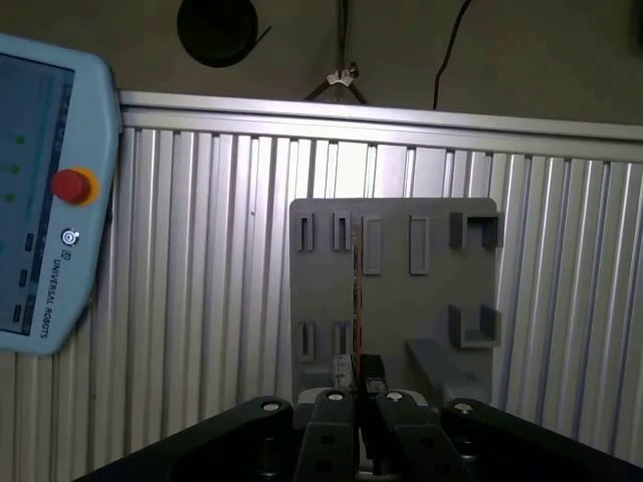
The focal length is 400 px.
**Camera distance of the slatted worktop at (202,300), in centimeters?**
40.9 cm

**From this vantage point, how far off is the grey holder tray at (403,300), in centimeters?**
40.0 cm

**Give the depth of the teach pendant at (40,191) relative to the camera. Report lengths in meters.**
0.373 m

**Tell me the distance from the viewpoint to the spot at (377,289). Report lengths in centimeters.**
40.0 cm

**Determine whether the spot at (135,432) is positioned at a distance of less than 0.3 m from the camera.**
no

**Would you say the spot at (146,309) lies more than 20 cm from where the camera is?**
yes

